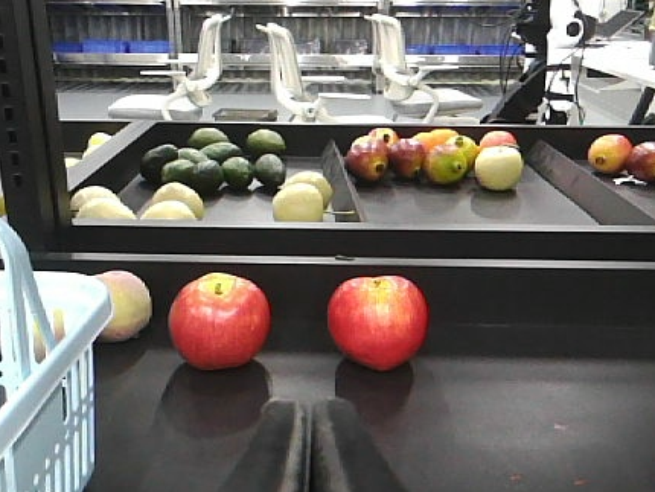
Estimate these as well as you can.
1. Tell me if the point at (101, 361) is farther away than the point at (386, 203). True or false?
false
2. distance the point at (523, 358) and the point at (375, 151)
Give it in centimeters. A rough figure will do. Say it as you would aloud.
sixty-eight centimetres
3. Can you tell how far the point at (375, 151) is from the camera? Give it in centimeters. A rough figure will do. Say it as you would aloud.
one hundred thirty-seven centimetres
4. Next: the point at (352, 159) or the point at (523, 358), which is closer to the camera?
the point at (523, 358)
